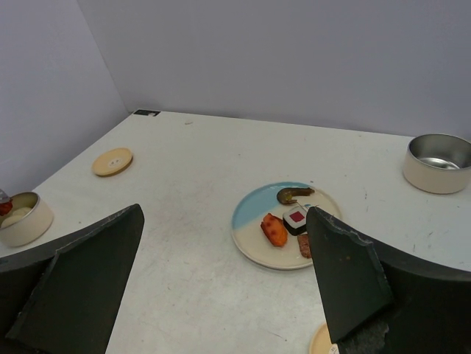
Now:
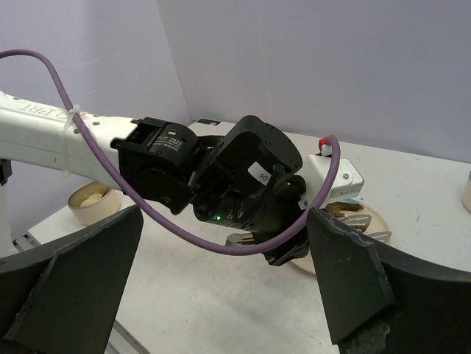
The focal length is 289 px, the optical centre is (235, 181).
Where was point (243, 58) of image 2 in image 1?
[176, 41]
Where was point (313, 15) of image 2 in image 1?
out of view
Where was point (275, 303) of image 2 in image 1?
[236, 305]
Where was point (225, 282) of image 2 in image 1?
[181, 290]
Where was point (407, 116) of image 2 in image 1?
[347, 93]
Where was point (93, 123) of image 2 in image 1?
moved
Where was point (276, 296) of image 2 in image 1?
[236, 296]
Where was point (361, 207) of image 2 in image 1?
[312, 191]
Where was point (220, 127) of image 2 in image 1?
[159, 118]
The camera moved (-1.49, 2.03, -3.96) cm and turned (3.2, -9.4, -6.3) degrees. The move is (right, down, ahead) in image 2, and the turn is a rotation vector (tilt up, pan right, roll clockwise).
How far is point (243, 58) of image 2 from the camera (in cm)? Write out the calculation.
In image 1: (176, 41)
Lens distortion: small
Corrected for the turn = (176, 41) rotated by (-3.2, 9.4, 6.3) degrees = (239, 60)
Shift in x = 239 - 243 = -4 px, too small to triangulate
Depth ~ 89.1 cm
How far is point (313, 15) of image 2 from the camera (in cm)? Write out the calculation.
In image 1: out of view, so can't triangulate
Depth ~ 69.7 cm
